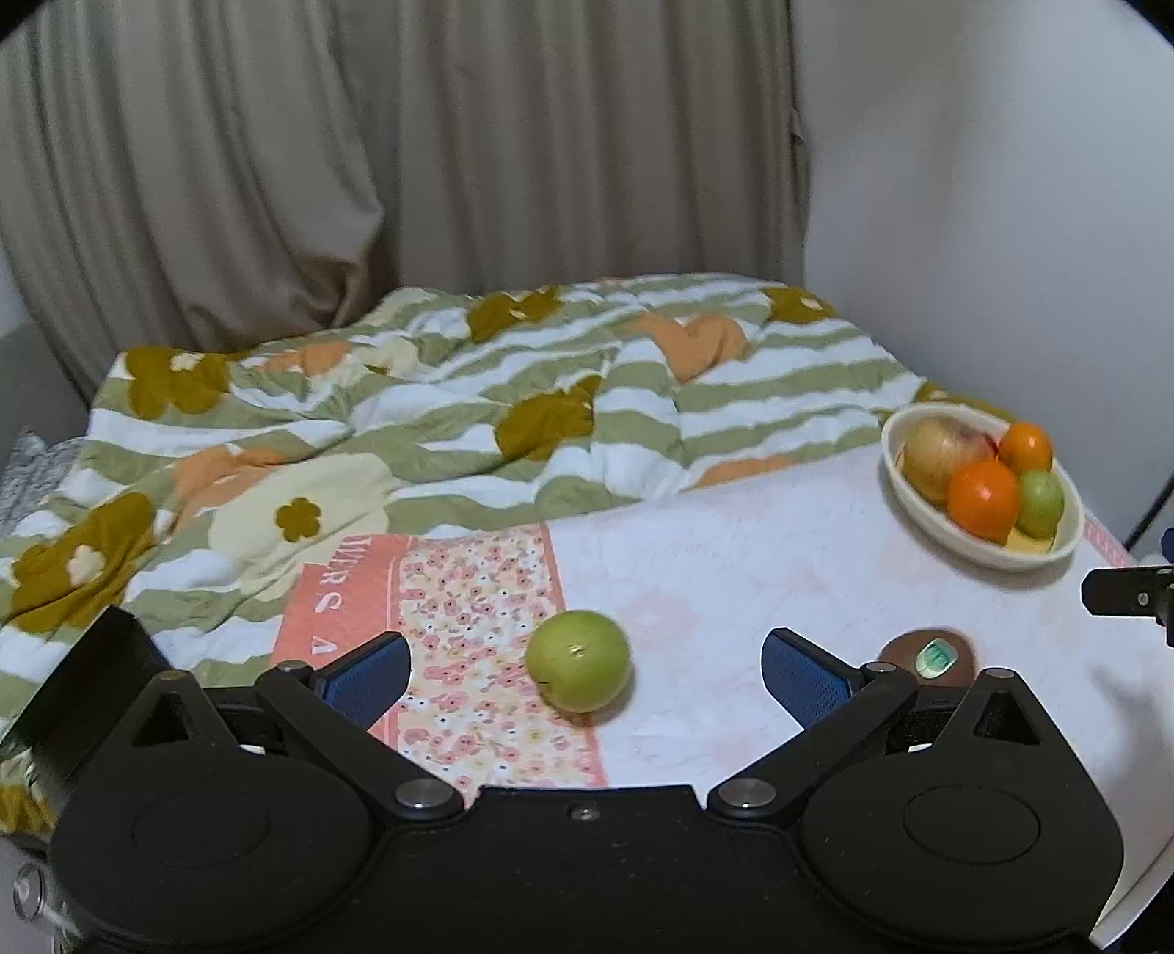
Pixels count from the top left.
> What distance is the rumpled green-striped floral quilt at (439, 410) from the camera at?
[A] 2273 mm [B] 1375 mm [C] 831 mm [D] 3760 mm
[C] 831 mm
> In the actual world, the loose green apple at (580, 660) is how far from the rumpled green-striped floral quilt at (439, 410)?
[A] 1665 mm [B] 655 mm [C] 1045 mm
[B] 655 mm
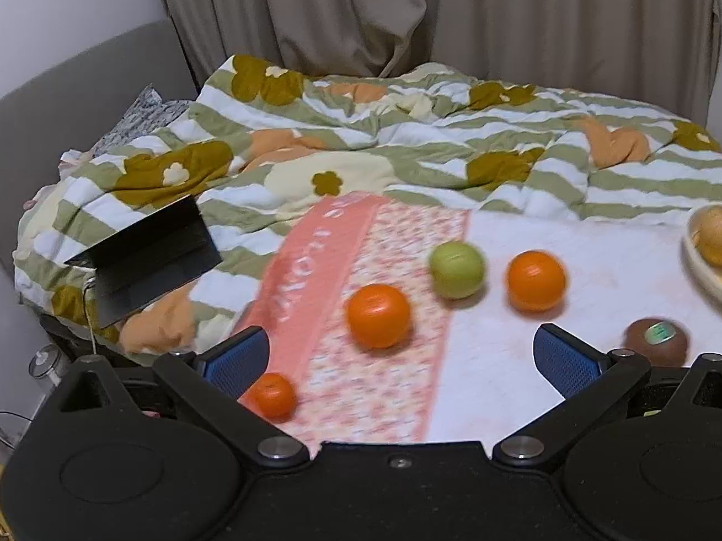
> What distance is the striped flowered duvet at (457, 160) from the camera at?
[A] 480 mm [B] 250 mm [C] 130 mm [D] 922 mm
[D] 922 mm
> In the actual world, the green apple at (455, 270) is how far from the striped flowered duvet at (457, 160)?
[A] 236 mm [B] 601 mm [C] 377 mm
[B] 601 mm
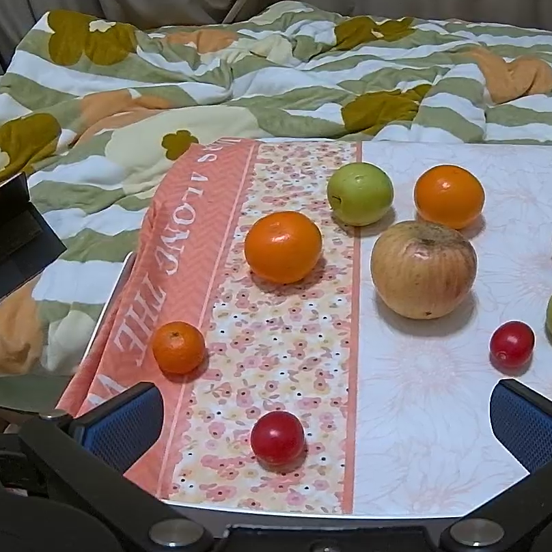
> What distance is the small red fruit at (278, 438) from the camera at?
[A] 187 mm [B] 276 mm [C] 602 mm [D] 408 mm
[B] 276 mm
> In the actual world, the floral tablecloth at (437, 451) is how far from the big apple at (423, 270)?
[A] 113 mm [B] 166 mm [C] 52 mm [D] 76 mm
[A] 113 mm
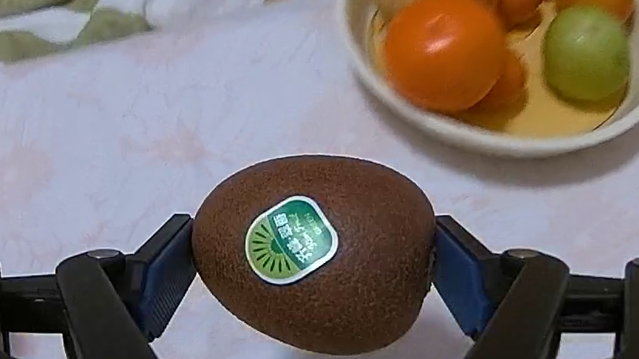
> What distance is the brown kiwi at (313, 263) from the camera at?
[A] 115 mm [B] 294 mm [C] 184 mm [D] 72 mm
[A] 115 mm
